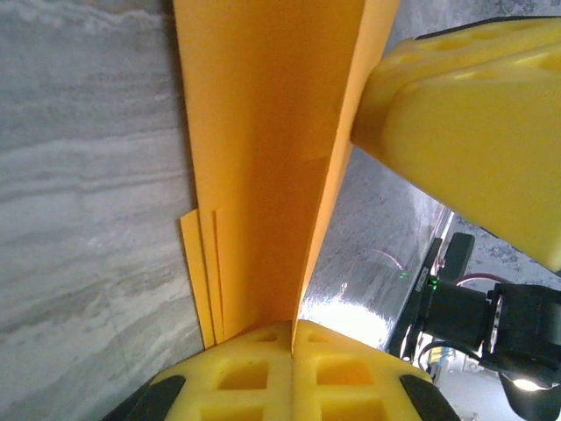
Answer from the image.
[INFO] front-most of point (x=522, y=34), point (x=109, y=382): point (x=109, y=382)
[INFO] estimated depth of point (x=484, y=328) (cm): 33.6
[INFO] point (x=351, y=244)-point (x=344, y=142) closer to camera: point (x=344, y=142)
